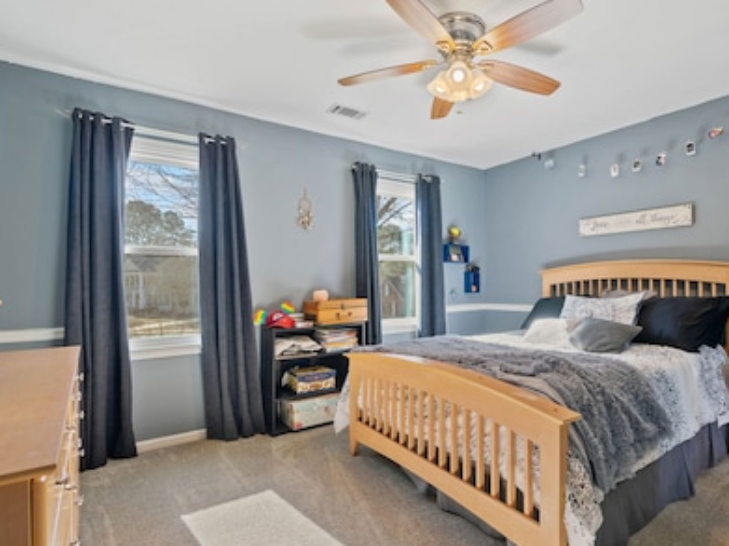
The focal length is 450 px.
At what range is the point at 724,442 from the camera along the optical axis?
2524 mm

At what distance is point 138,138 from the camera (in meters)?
3.52

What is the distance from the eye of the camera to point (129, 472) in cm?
305

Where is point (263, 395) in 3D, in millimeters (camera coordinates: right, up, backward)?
(-739, -968, -3682)

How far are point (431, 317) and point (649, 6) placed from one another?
3215mm

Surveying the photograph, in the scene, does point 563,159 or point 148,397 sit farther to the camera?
point 563,159

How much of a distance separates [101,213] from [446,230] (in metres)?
3.06

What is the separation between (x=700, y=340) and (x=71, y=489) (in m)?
3.28

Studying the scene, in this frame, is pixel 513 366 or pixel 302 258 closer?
pixel 513 366

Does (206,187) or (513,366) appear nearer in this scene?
(513,366)

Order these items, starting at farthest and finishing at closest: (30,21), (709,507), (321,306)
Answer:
1. (321,306)
2. (30,21)
3. (709,507)

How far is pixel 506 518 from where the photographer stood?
174cm

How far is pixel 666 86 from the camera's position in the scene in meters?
2.80

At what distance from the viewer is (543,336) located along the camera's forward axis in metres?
3.20

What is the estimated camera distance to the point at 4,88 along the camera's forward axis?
3.15 metres

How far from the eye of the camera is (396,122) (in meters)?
3.80

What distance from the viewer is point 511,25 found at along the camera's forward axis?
1.89m

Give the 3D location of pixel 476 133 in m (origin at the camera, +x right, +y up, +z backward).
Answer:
(1.05, 1.28, -3.97)

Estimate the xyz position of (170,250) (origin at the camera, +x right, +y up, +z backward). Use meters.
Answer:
(-1.38, 0.16, -3.64)

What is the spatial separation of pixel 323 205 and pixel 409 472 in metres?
2.46

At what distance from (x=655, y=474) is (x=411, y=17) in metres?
2.41

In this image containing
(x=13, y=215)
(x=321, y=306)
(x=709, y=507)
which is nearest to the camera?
(x=709, y=507)

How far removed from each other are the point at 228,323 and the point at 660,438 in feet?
9.70
